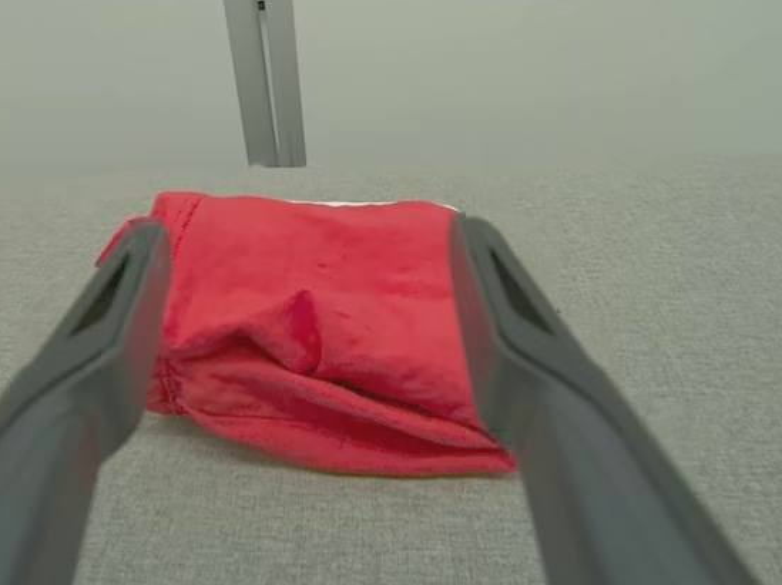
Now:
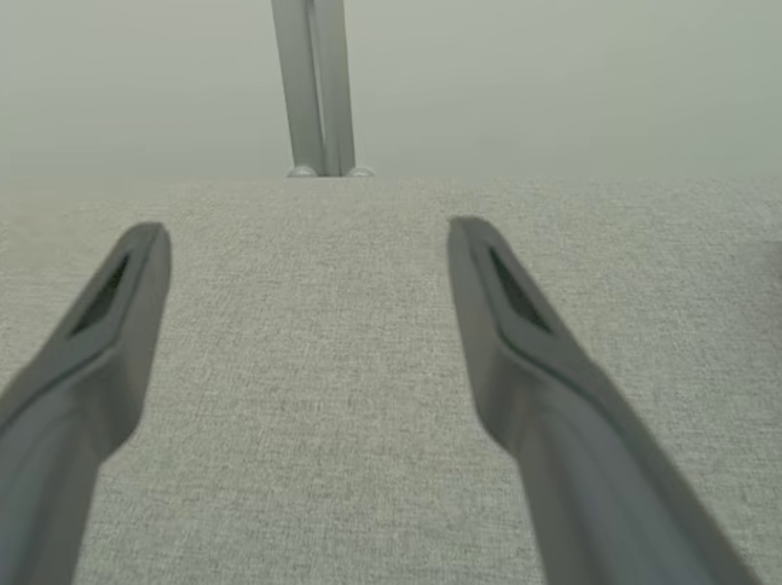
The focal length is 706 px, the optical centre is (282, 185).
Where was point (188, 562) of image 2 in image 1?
[144, 479]
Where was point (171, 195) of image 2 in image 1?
[130, 185]
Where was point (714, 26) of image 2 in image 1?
[631, 31]
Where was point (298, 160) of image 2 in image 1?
[251, 156]
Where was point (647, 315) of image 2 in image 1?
[550, 271]
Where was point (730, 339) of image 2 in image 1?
[619, 289]
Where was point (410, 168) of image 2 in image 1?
[358, 166]
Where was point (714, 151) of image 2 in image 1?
[635, 147]
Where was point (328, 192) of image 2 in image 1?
[275, 178]
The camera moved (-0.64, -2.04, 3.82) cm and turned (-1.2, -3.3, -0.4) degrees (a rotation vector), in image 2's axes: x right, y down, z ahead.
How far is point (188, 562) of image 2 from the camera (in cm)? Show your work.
Match in image 1: (144, 479)
Lens distortion: small
Without the rotation = (144, 479) rotated by (1.2, 3.3, 0.4) degrees = (185, 458)
Shift in y = 458 - 562 = -104 px
Pixels from centre = 458 - 185 = 273 px
Depth = (focal length × move down - pixels from centre × move ahead) / shift = (706 × (-2.04) - 273 × 3.82) / (-104) = (-1440.24 - 1042.86) / (-104) = -2483.1 / (-104) = 23.9 cm
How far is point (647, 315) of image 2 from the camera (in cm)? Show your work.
Match in image 1: (550, 271)
Lens distortion: small
Without the rotation = (550, 271) rotated by (1.2, 3.3, 0.4) degrees = (596, 260)
Shift in y = 260 - 315 = -55 px
Pixels from centre = 260 - 185 = 75 px
Depth = (focal length × move down - pixels from centre × move ahead) / shift = (706 × (-2.04) - 75 × 3.82) / (-55) = (-1440.24 - 286.5) / (-55) = -1726.74 / (-55) = 31.4 cm
